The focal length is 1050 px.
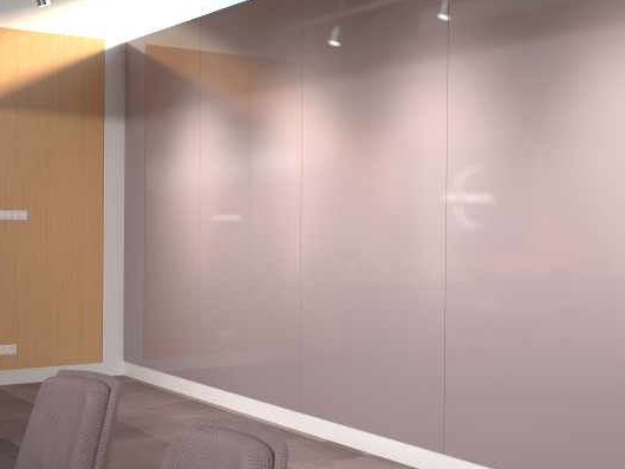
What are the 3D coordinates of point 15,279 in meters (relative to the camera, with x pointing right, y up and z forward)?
(-2.53, -0.38, 9.26)

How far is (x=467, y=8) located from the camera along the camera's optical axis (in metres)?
5.63

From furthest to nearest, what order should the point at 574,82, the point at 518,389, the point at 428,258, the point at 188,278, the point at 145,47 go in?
1. the point at 145,47
2. the point at 188,278
3. the point at 428,258
4. the point at 518,389
5. the point at 574,82

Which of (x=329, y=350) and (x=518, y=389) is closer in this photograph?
(x=518, y=389)

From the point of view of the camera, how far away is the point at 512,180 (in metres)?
5.33

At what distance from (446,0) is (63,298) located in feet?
16.6

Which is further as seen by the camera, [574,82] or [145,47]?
[145,47]

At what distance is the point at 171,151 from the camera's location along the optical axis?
8875 millimetres

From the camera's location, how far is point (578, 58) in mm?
4929

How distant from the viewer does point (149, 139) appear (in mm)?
9272

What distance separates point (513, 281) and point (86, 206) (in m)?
5.25

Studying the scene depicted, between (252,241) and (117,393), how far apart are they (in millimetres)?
4712

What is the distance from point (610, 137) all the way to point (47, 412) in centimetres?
282

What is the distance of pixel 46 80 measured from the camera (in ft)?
30.7

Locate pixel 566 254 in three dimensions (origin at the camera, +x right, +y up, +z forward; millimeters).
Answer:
(1231, -97, 4998)

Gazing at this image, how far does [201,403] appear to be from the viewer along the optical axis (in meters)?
8.24

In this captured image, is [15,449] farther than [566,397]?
Yes

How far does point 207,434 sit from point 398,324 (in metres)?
3.83

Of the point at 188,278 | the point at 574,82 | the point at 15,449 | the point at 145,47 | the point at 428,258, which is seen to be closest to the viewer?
the point at 574,82

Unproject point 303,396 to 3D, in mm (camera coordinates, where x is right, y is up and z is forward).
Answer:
(-60, -1089, 7089)

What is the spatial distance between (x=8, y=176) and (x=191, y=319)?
2107 millimetres

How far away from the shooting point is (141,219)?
371 inches

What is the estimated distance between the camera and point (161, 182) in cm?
906
